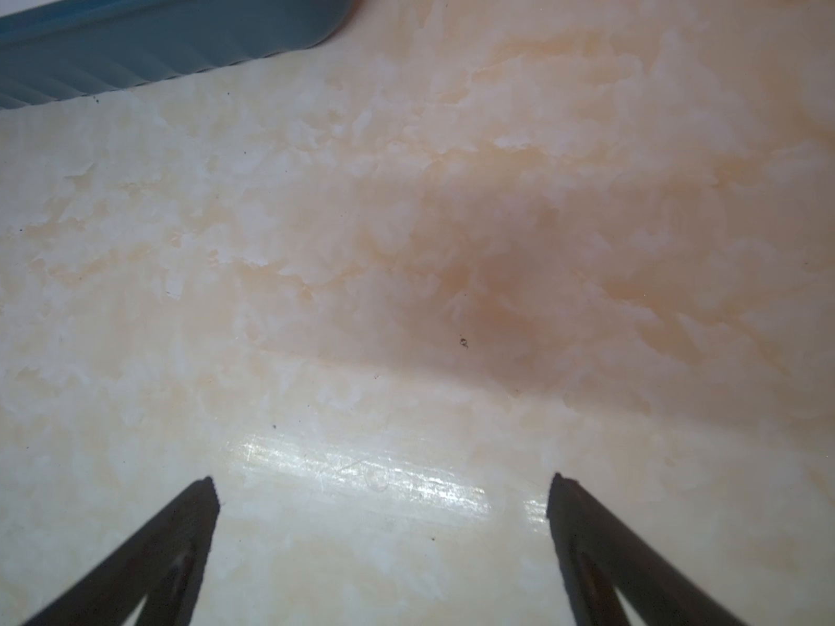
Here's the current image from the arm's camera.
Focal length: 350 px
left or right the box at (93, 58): left
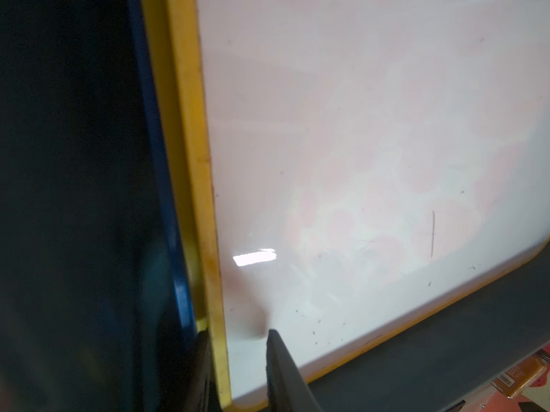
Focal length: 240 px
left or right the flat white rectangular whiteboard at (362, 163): right
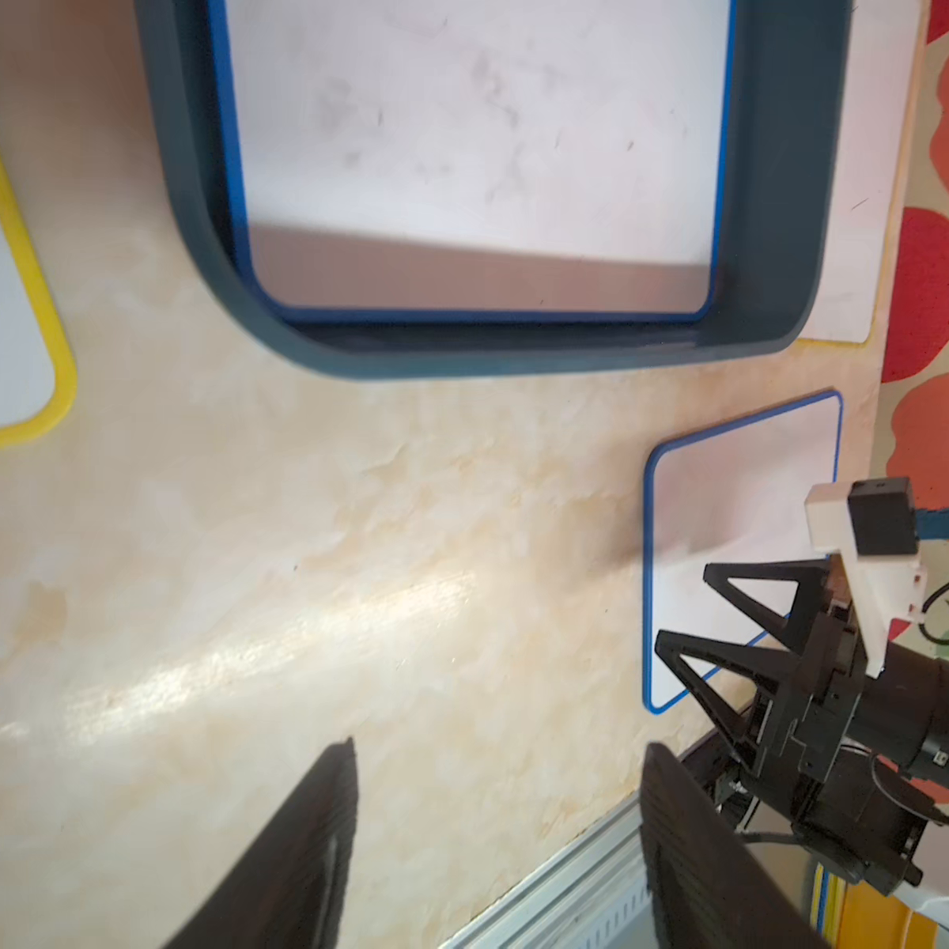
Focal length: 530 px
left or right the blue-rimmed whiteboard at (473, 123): left
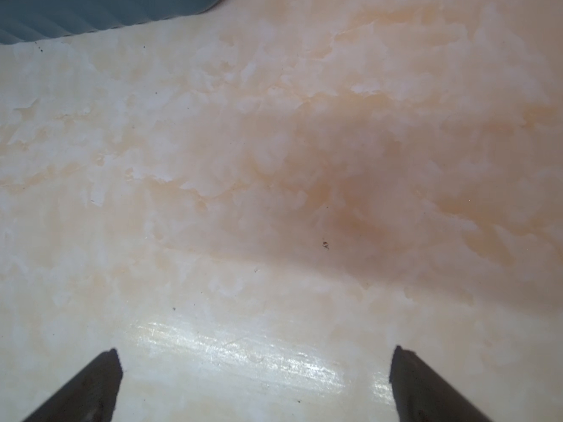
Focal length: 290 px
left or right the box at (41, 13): left
